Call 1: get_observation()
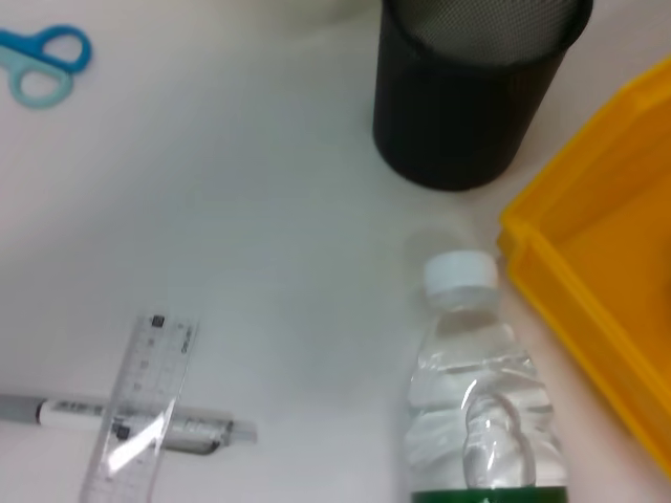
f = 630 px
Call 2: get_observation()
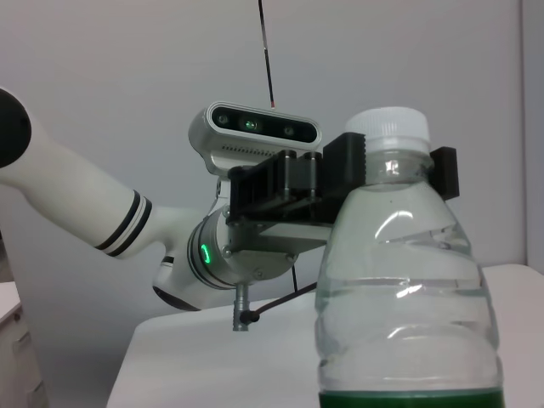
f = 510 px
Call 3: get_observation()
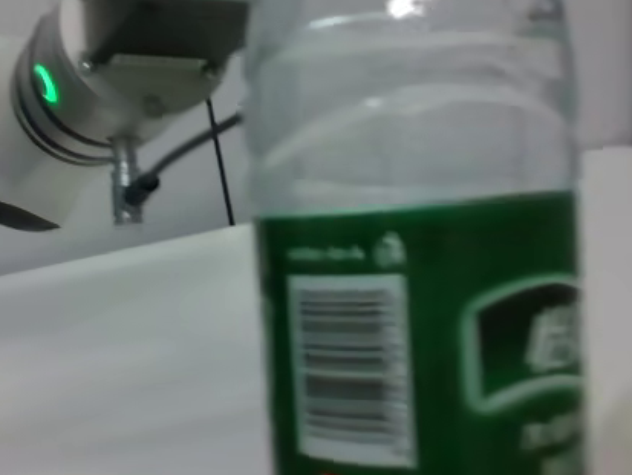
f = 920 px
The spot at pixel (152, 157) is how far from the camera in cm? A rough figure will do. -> 76 centimetres.
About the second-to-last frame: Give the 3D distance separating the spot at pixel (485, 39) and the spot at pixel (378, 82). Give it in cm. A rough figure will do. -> 15 centimetres.
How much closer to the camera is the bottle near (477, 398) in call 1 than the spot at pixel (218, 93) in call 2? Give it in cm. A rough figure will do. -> 45 centimetres.
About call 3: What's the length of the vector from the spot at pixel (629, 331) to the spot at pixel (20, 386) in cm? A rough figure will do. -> 37 centimetres.
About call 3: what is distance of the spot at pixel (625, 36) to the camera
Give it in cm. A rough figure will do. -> 78 centimetres.
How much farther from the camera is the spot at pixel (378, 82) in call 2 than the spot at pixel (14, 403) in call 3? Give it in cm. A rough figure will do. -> 16 centimetres.
